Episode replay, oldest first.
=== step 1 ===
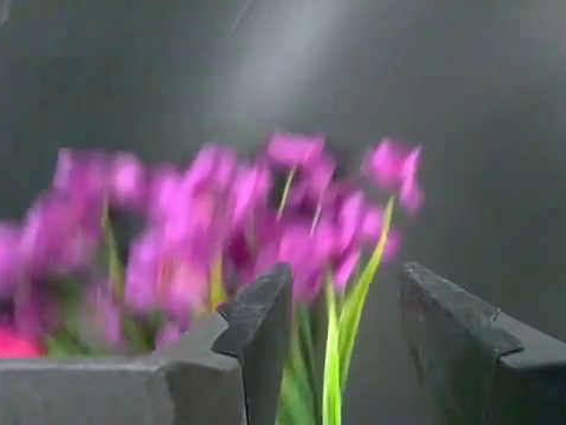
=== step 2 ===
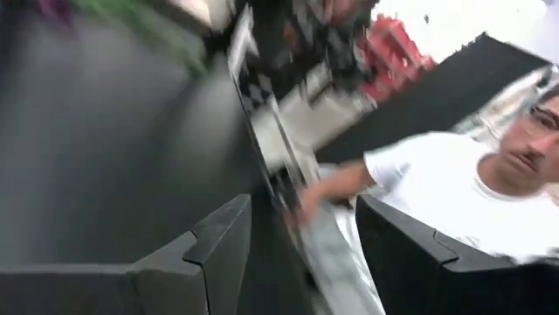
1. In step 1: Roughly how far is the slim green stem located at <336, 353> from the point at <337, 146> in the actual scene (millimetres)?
120mm
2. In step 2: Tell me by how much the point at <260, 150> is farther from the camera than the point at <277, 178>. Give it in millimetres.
88mm
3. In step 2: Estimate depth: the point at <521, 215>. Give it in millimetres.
503mm
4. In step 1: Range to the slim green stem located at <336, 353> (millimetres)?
223mm
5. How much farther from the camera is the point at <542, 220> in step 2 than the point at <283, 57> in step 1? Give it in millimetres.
294mm
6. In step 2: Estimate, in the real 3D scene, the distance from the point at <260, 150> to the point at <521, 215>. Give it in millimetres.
485mm
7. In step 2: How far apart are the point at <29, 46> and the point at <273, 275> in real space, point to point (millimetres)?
397mm
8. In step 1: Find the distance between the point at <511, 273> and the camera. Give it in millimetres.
243mm
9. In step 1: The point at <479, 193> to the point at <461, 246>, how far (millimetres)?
35mm
